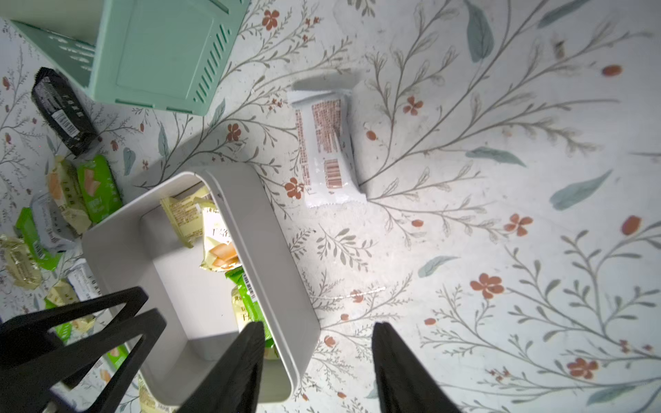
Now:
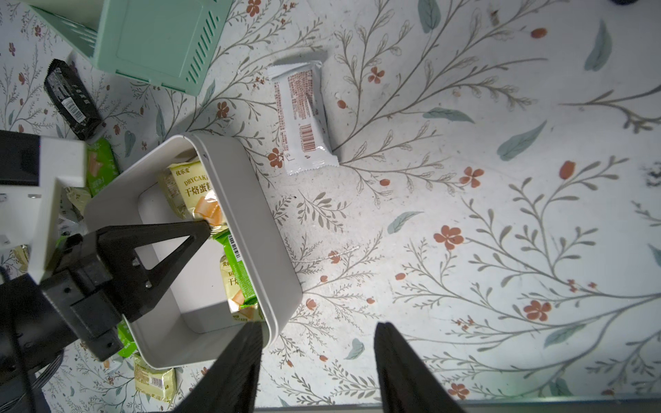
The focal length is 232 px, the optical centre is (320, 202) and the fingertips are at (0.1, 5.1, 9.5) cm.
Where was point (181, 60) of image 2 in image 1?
[188, 80]
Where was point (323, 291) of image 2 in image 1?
[344, 329]
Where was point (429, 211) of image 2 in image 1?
[466, 257]
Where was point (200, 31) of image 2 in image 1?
[210, 47]
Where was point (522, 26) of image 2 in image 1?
[592, 61]
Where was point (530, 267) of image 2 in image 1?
[577, 324]
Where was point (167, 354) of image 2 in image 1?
[176, 386]
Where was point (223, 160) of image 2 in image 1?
[238, 196]
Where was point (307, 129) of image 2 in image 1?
[333, 165]
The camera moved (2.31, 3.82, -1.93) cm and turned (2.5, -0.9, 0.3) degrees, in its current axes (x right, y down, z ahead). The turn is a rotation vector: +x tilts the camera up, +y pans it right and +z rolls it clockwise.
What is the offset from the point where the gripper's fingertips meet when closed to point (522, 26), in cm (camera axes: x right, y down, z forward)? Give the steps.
Same point in image 1: (592, 61)
Lens distortion: small
Without the rotation = (592, 61) rotated by (-2.5, 0.9, -0.3) degrees = (593, 71)
Parallax in x = 593 - 522 = 71 px
Pixels from centre = 593 - 320 = 273 px
Depth = (focal length * move right - pixels from centre * move ahead) / parallax = (232 * 2.31 - 273 * (-1.93)) / 71 = (535.92 - (-526.89)) / 71 = 1062.81 / 71 = 15.0 cm
Right of the camera: about 13.2 cm
Down from the camera: about -10.7 cm
From the fingertips = (right, down, depth) - fingertips = (13.2, -10.7, 15.0) - (0.1, 5.1, 9.5) = (13.1, -15.8, 5.5) cm
If I closed now, would that point be between the fingertips? no
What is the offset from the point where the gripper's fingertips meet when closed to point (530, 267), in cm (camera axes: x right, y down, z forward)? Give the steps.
Same point in image 1: (577, 324)
Lens distortion: small
Without the rotation = (577, 324) rotated by (-2.5, 0.9, -0.3) degrees = (592, 338)
Parallax in y = 338 - 267 = 71 px
Pixels from centre = 338 - 202 = 136 px
Depth = (focal length * move down - pixels from centre * move ahead) / parallax = (232 * 3.82 - 136 * (-1.93)) / 71 = (886.24 - (-262.48)) / 71 = 1148.72 / 71 = 16.2 cm
Right of the camera: about 14.7 cm
Down from the camera: about 4.3 cm
From the fingertips = (right, down, depth) - fingertips = (14.7, 4.3, 16.2) - (0.1, 5.1, 9.5) = (14.6, -0.8, 6.7) cm
If I closed now, would that point be between the fingertips? no
